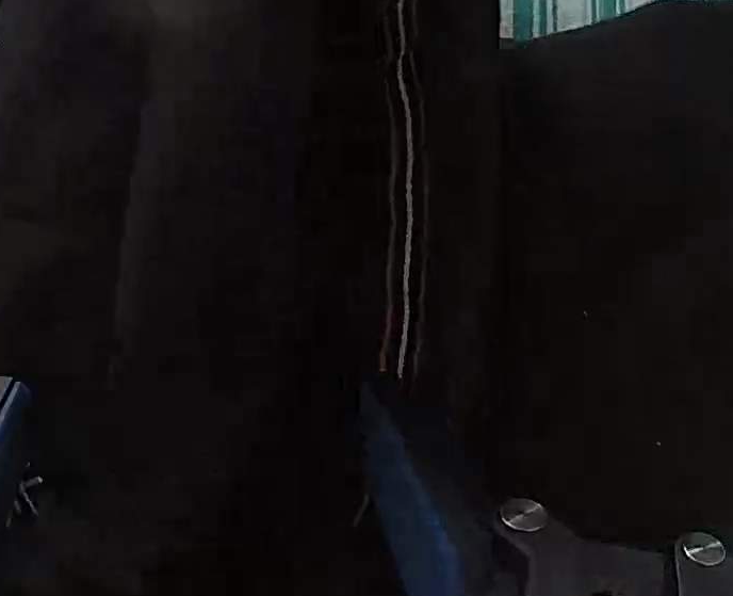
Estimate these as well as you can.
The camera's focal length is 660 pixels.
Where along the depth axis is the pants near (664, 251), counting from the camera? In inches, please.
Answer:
4.7 inches
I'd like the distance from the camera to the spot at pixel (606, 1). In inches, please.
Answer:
5.4 inches
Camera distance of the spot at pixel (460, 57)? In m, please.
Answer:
0.116 meters
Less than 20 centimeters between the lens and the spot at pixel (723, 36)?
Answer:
Yes
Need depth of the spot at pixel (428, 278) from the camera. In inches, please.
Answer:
4.7 inches
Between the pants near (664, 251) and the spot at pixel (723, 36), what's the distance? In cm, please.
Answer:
4.7 centimeters
